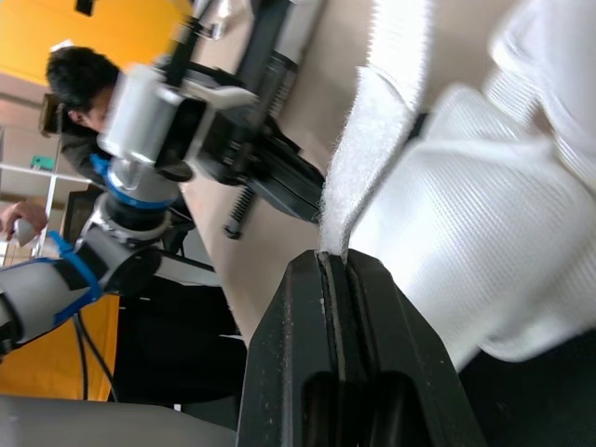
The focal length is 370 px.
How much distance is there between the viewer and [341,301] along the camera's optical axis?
69 mm

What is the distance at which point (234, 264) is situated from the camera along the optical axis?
1.222 feet

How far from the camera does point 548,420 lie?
126mm

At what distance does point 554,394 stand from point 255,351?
0.12 metres

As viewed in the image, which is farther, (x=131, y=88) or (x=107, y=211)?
(x=107, y=211)

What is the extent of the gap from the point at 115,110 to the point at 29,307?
0.21 m

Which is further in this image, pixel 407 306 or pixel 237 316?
pixel 237 316

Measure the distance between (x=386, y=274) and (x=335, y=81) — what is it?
26.1cm

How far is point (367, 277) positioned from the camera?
7.2 cm

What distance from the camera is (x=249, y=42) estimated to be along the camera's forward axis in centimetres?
38.1

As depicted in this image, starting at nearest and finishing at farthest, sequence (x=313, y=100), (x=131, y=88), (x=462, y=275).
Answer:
1. (x=462, y=275)
2. (x=131, y=88)
3. (x=313, y=100)

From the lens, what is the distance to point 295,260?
79 mm

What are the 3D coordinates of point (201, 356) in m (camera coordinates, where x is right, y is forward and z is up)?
(-0.240, 0.894, -0.326)

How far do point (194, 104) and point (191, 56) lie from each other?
3.0 cm

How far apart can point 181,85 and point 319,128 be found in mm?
135

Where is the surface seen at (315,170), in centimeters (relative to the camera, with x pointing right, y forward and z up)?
(0.9, 20.6, 3.0)

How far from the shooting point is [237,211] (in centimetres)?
24.4

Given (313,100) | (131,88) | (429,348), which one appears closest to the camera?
(429,348)

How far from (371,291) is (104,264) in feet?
1.10

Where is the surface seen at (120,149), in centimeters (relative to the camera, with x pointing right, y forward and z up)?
(-9.5, 19.2, 4.0)

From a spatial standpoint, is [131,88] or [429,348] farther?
[131,88]

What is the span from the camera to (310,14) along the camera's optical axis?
1.147ft

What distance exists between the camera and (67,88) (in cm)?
94.8
